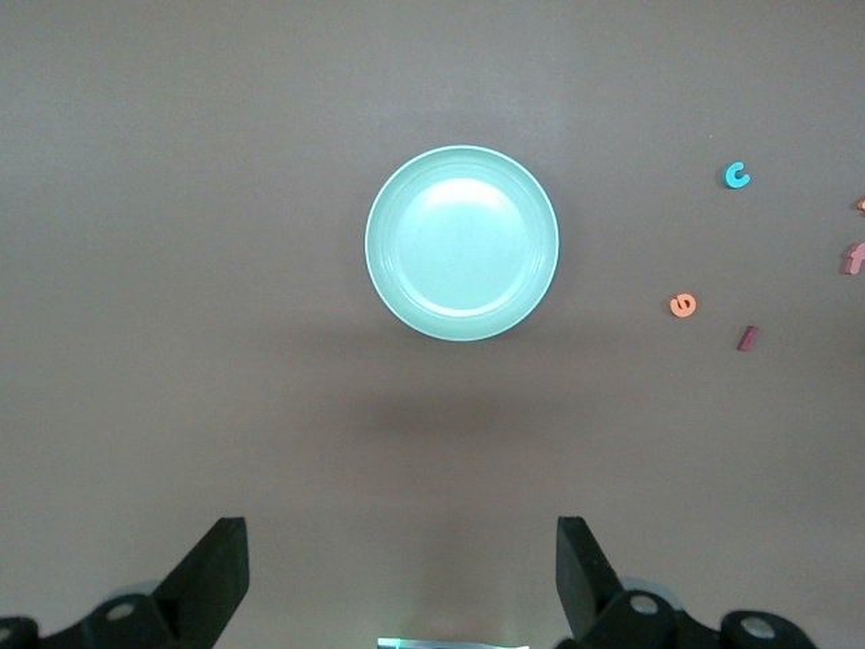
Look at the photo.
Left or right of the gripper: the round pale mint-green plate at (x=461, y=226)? I'd say right.
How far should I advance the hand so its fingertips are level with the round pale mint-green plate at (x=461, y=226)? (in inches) Around 15.7 inches to go.
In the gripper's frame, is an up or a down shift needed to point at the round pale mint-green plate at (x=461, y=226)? Move the gripper up.
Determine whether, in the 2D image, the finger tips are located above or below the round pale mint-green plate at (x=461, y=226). The finger tips appear below the round pale mint-green plate at (x=461, y=226) in the 2D image.
